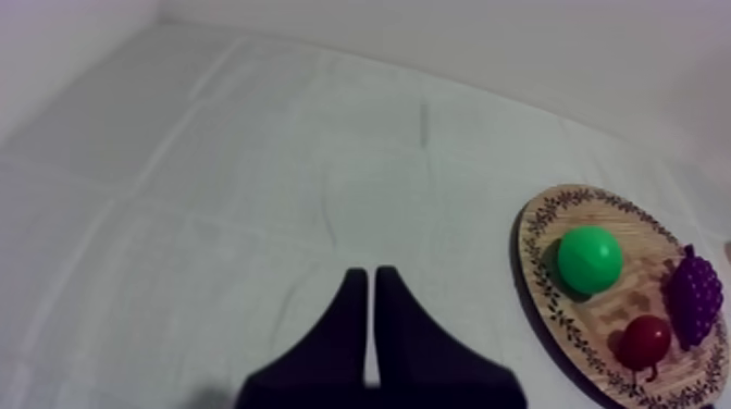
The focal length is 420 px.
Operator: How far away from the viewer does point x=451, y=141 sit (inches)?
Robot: 20.2
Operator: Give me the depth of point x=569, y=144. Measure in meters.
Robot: 0.585
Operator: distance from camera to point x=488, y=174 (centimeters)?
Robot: 48.3
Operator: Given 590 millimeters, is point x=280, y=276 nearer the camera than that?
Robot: Yes.
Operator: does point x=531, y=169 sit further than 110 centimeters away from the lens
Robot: No.
